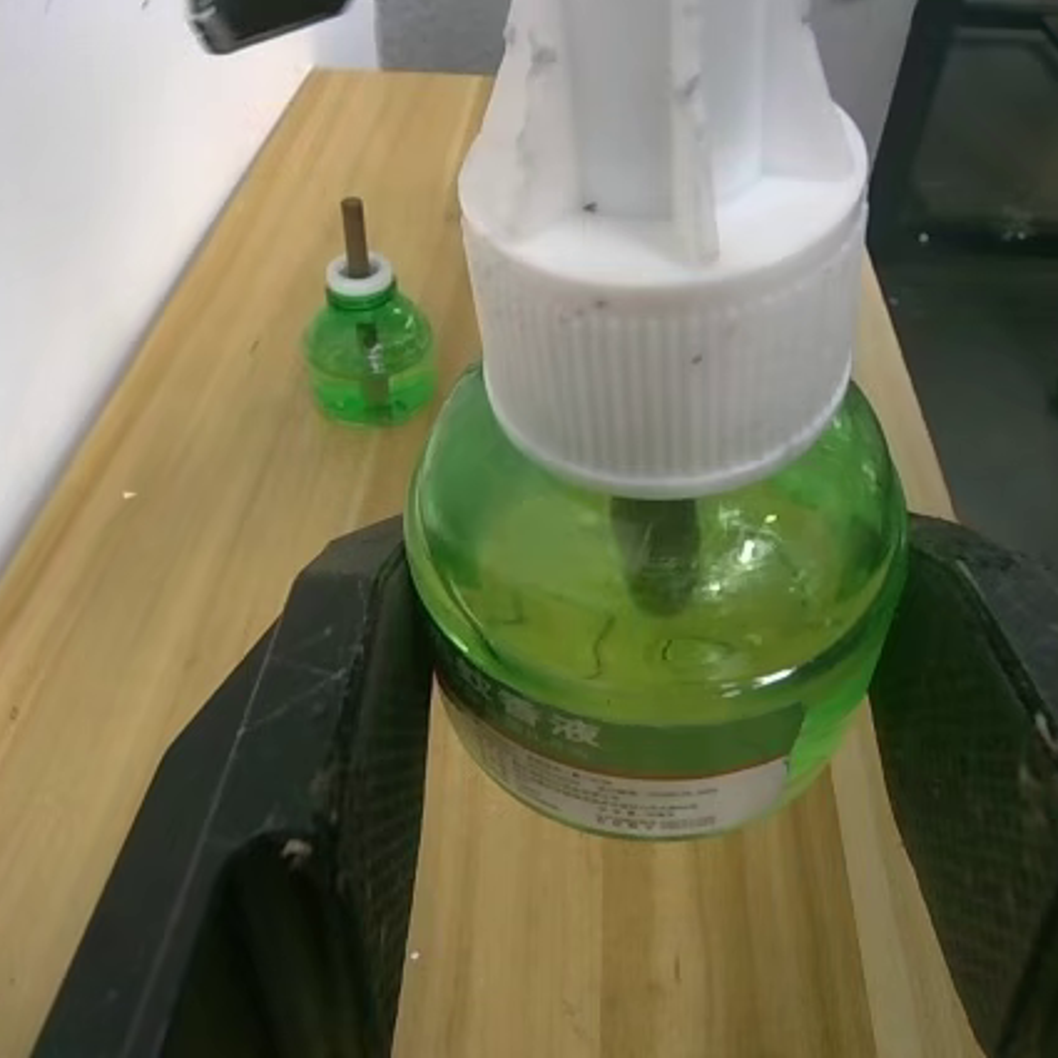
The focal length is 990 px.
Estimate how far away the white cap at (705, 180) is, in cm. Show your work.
Physical size ≈ 2.5 cm
Edge pixels: (461, 180), (865, 180)
Apparent size = 865 - 461 = 404 px
Distance from the camera = focal length × physical size / apparent size = 990 × 2.5 / 404 = 6.1 cm
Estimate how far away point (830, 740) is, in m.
0.08
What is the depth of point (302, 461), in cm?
33.3
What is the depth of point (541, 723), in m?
0.07
